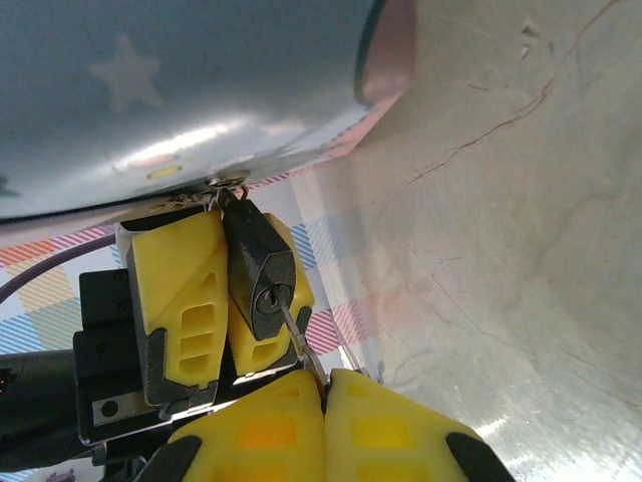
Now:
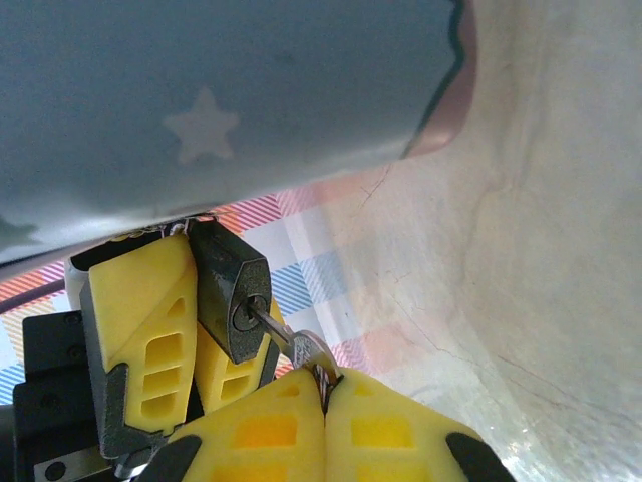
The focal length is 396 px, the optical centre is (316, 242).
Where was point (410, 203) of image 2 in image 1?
[478, 192]
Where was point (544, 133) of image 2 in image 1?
out of view
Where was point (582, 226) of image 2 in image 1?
out of view
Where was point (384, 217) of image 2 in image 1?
[437, 200]
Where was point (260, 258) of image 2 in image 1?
moved
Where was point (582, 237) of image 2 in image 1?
out of view
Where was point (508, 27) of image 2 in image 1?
out of view
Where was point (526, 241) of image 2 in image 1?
[631, 251]
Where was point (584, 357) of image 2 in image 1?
out of view
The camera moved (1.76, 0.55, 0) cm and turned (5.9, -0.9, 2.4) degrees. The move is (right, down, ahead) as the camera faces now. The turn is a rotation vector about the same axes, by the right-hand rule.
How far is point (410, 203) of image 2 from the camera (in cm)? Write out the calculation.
In image 1: (478, 192)
Lens distortion: small
Corrected for the turn = (478, 192) rotated by (-5.9, 0.9, -2.4) degrees = (483, 226)
Disparity in x = 483 - 410 = 73 px
Pixels from centre = 483 - 316 = 167 px
Depth = (focal length * move right - pixels from centre * move ahead) / disparity = (396 * 1.76 - 167 * 0) / 73 = (696.96 - 0) / 73 = 696.96 / 73 = 9.5 cm
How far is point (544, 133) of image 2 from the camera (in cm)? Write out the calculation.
In image 1: out of view, so can't triangulate
Depth ~ 4.7 cm
